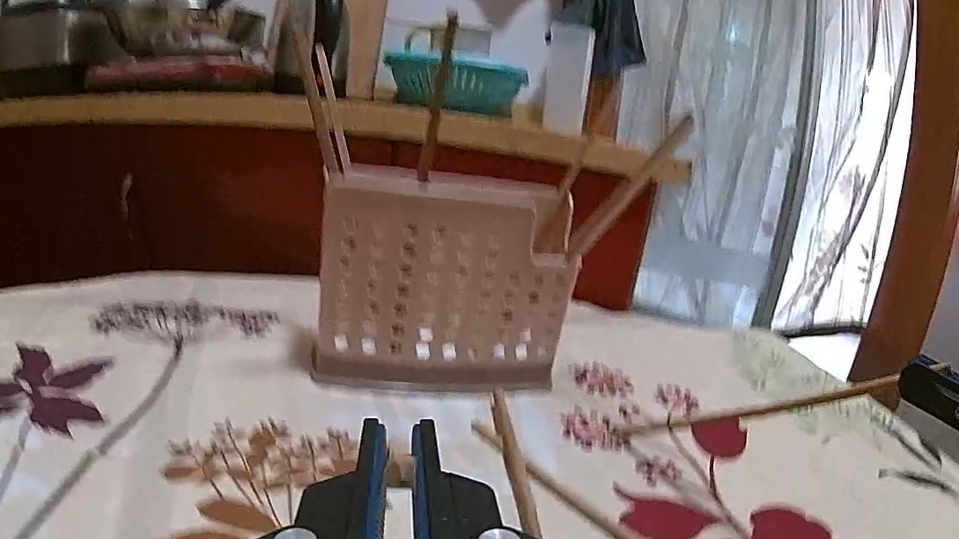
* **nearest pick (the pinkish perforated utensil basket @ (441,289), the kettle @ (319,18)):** pinkish perforated utensil basket
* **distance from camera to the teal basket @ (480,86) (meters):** 0.938
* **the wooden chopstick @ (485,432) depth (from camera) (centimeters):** 34.4
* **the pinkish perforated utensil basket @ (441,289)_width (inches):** 7.0
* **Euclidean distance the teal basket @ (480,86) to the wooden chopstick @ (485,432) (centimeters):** 77.2
